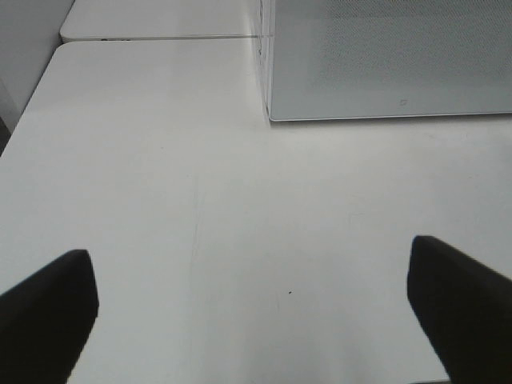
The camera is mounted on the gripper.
[request] Sideways and up-down adjustment to point the claw at the microwave at x=338, y=59? Give it in cm. Number only. Positive means left and down.
[reply] (-10.4, -3.4)
[request] How far away along the pointing direction is the microwave at x=338, y=59 from the gripper fingertips? Give it in cm. Number only.
[reply] 37.7
